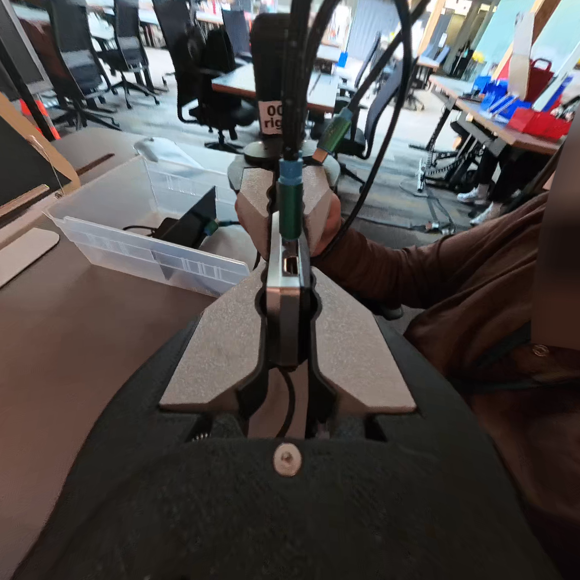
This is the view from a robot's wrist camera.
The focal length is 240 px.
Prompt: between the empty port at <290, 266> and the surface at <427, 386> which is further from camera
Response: the empty port at <290, 266>

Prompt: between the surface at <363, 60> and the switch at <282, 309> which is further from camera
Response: the surface at <363, 60>

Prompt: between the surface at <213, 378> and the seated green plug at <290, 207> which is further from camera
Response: the seated green plug at <290, 207>

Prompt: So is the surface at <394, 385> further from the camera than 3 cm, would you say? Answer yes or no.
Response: yes

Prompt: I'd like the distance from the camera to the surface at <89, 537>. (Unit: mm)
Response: about 40 mm

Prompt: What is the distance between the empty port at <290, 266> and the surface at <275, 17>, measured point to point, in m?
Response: about 0.189 m

